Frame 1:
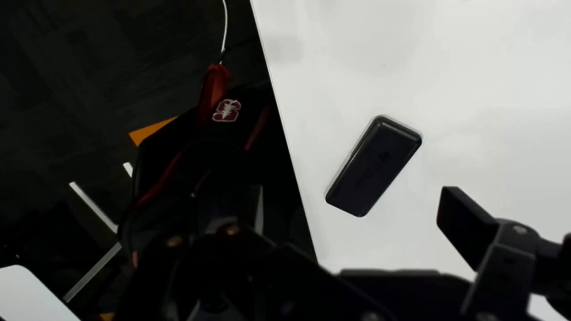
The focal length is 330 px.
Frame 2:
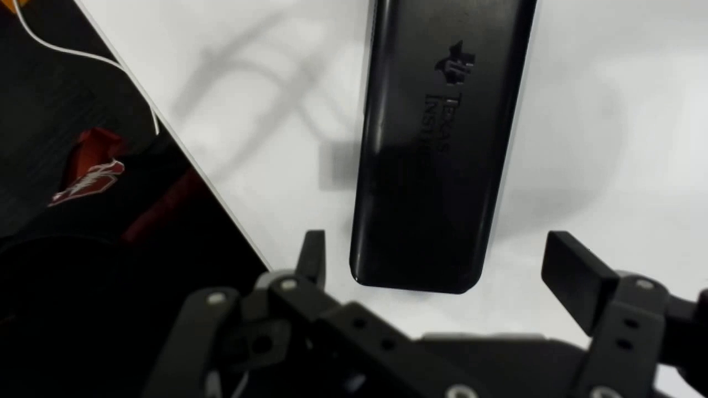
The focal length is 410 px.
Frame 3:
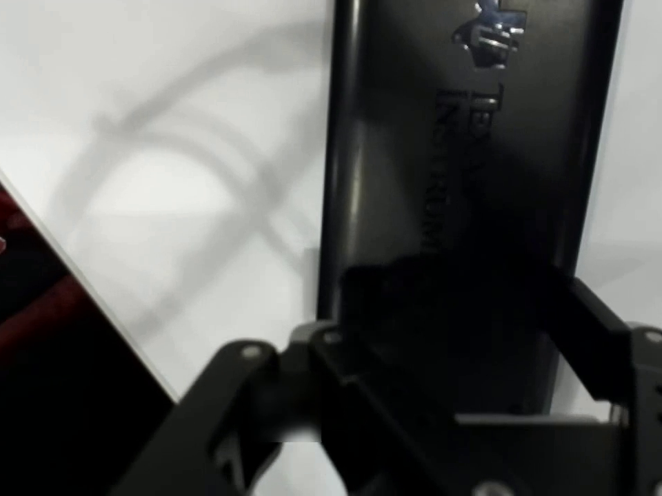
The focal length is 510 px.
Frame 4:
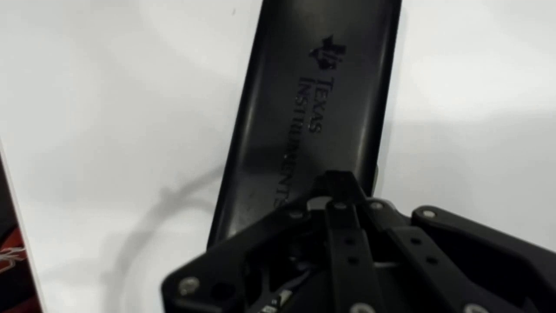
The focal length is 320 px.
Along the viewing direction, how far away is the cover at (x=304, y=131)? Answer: 170 mm.
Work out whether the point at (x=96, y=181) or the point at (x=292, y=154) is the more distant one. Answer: The point at (x=96, y=181).
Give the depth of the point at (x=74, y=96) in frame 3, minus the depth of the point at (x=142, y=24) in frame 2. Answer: -53 mm.
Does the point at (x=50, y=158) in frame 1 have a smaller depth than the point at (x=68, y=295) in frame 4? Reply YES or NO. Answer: NO.
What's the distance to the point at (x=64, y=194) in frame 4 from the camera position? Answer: 195 mm.
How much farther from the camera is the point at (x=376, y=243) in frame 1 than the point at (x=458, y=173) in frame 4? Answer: 479 mm.
